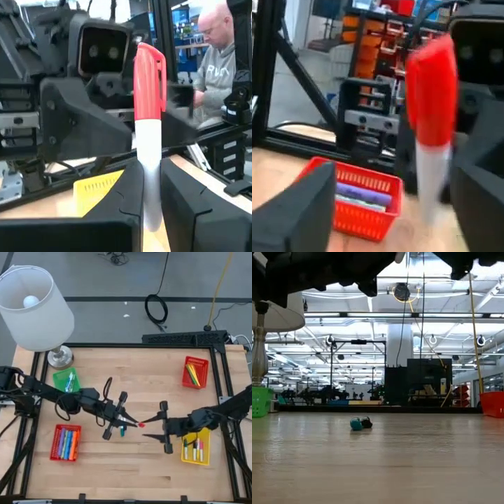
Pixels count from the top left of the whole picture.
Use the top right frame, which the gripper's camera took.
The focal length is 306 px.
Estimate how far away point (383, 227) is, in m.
0.42
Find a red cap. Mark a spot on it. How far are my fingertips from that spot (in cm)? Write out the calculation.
Where the fingertips would meet: pixel (390, 171), depth ≈ 10.9 cm
Red cap: pixel (433, 109), depth ≈ 10.7 cm
Forward = object depth - fingertip depth = 10.7 - 10.9 = -0.2 cm
Right of the fingertips ≈ 1.5 cm
Down from the fingertips ≈ -2.2 cm
Straight-line distance = sqrt(forward^2 + right^2 + down^2) = sqrt((-0.2)^2 + 1.5^2 + (-2.2)^2) = 2.7 cm
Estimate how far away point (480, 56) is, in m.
0.20
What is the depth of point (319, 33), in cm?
464.0
